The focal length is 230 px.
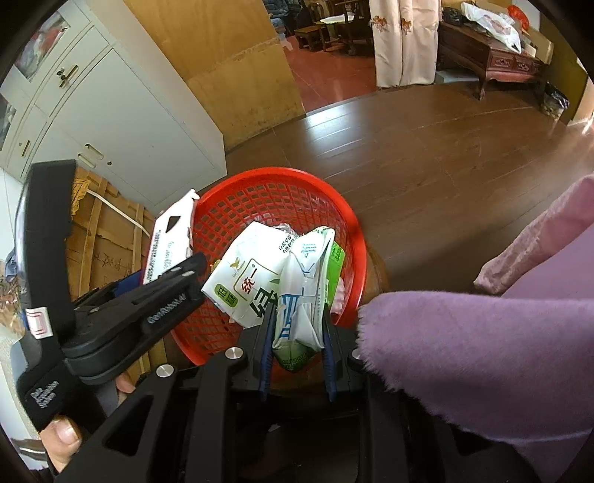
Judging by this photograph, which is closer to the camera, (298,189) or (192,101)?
(298,189)

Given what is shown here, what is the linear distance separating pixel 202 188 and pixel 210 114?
0.442 meters

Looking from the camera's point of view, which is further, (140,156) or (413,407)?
(140,156)

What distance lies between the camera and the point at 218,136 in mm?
1081

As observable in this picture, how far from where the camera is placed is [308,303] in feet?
0.317

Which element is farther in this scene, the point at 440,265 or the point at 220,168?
the point at 220,168

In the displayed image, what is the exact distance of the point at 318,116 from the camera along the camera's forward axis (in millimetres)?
1122

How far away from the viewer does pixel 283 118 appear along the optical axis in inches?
47.49

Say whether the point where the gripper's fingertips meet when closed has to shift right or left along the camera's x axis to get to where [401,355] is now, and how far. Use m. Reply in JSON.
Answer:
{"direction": "right", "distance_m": 0.030}

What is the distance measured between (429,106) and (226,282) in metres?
1.418

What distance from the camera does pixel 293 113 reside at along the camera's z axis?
119.5 cm

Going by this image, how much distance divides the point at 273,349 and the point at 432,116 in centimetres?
132.4

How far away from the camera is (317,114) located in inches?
44.48

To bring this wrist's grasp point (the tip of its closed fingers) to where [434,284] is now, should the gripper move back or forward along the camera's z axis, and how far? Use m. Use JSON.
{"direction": "forward", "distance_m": 0.503}

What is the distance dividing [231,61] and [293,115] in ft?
1.732

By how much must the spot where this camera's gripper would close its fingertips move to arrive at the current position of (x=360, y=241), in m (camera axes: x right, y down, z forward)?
(0.046, -0.045, 0.041)

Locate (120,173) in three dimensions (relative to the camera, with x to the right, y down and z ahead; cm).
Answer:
(-77.0, -34.5, 72.4)

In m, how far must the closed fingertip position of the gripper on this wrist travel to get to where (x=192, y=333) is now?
0.123

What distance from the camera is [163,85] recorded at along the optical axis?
1.898 ft

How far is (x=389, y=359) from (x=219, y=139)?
1283 mm

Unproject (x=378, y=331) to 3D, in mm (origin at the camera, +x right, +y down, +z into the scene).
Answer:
(27, 26, 70)

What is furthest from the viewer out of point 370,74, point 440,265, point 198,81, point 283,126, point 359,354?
point 370,74

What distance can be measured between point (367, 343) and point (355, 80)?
1.858 m

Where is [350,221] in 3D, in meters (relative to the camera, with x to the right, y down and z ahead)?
(0.042, -0.025, 0.179)

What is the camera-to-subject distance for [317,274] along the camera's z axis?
102mm

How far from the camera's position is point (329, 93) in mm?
1313

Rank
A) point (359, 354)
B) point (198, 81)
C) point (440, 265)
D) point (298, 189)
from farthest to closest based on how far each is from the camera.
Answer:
point (198, 81)
point (440, 265)
point (298, 189)
point (359, 354)
